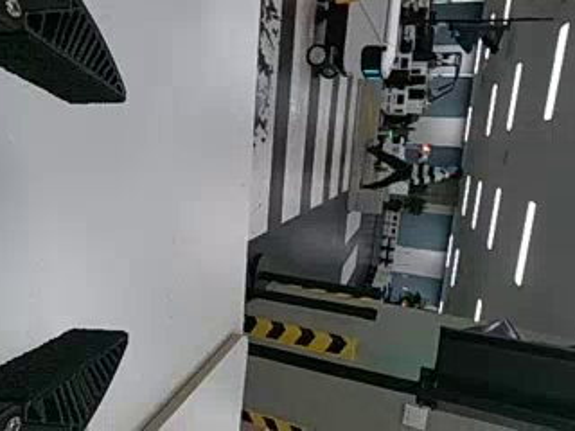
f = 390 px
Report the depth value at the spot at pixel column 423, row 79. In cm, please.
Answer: about 888.0 cm
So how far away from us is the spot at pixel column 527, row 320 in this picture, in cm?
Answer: about 530.7 cm
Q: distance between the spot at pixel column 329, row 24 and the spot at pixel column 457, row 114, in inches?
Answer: about 341.2 in
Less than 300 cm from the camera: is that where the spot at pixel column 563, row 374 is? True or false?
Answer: true
